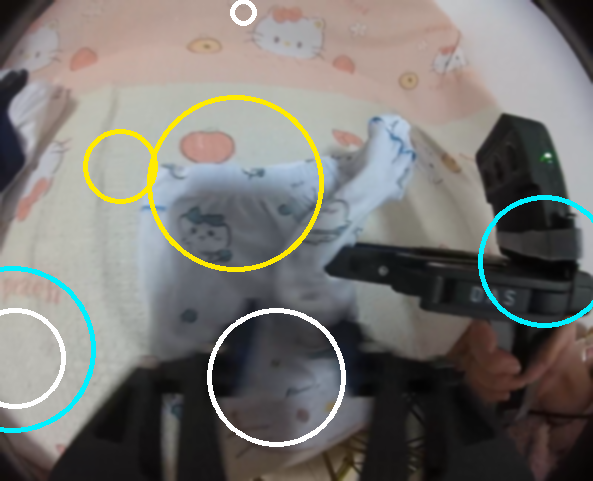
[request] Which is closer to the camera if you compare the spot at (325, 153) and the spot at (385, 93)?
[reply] The spot at (325, 153), by the look of it.
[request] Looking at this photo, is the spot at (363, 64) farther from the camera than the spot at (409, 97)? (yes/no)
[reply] no
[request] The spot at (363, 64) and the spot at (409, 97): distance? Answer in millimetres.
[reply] Just about 180 mm.
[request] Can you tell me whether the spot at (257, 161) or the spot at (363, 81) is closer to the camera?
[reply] The spot at (257, 161) is nearer the lens.
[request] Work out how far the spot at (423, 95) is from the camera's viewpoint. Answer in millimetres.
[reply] Its depth is about 501 mm.
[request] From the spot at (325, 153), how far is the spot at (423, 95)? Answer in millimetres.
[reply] roughly 528 mm
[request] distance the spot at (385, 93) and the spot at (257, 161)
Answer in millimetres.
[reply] Approximately 498 mm.
